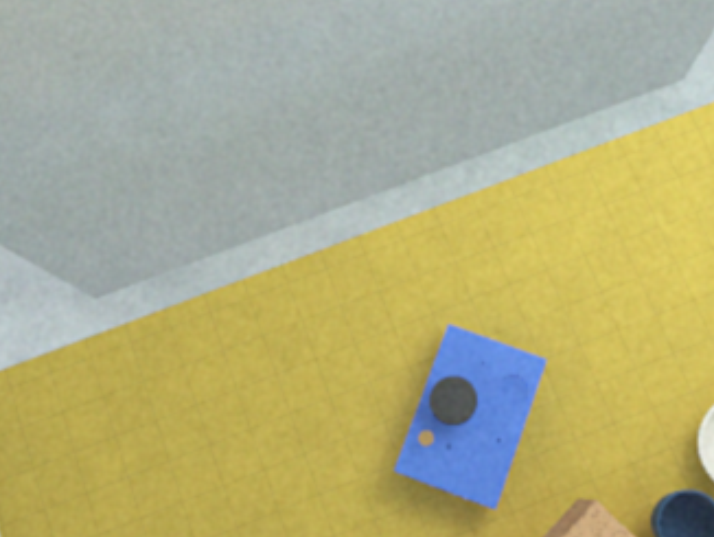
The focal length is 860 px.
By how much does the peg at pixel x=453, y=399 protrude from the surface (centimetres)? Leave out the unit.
1.8
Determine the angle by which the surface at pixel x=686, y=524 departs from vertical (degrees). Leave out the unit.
90
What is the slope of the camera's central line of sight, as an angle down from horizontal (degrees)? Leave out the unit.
75
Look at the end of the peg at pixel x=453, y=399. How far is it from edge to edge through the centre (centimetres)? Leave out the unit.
5.1
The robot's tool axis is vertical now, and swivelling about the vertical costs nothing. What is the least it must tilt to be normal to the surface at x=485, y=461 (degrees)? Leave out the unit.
0
